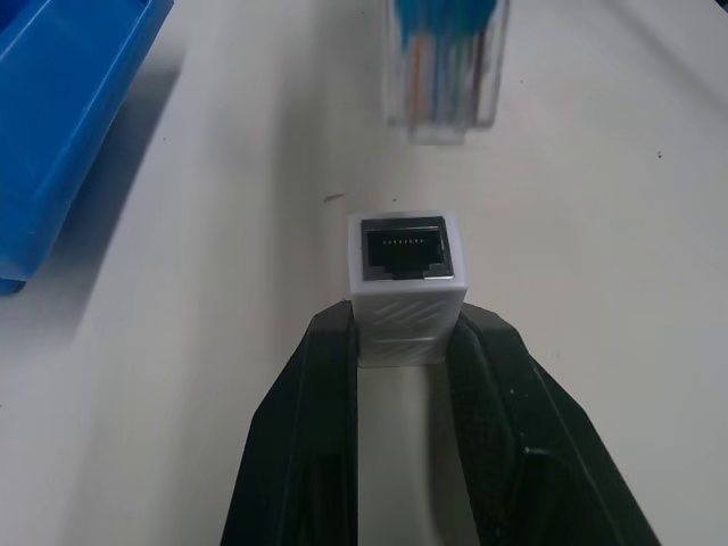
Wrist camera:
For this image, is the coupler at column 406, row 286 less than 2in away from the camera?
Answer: Nope
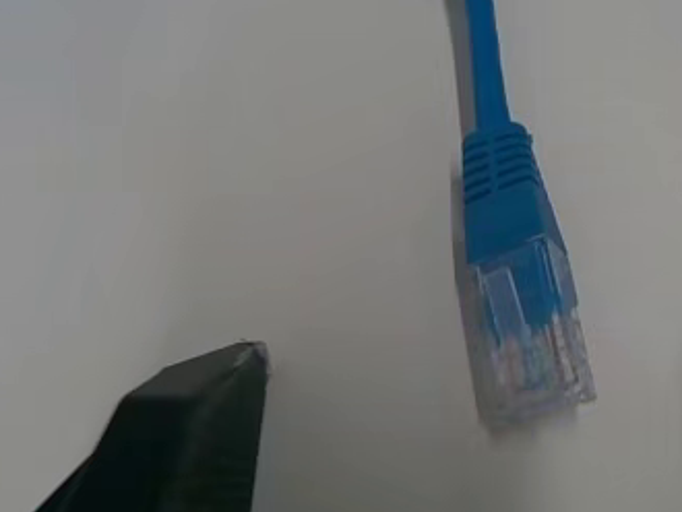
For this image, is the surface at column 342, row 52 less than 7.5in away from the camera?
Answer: Yep
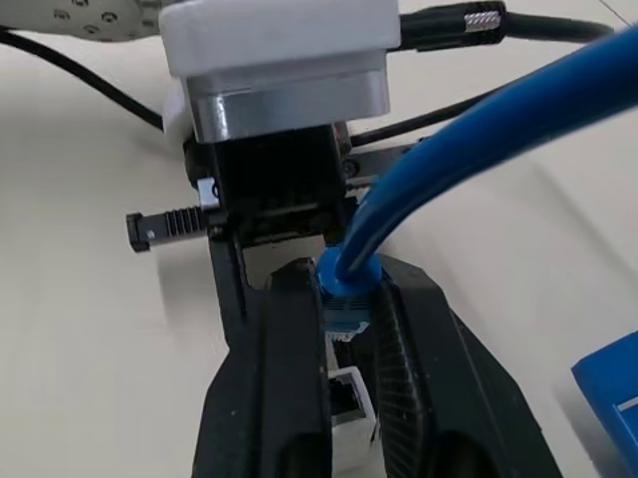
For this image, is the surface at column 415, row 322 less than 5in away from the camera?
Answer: Yep
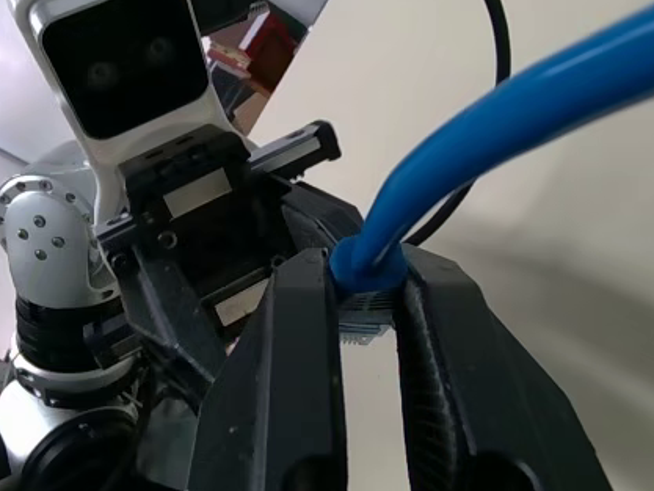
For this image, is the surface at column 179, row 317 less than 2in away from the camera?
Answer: Nope
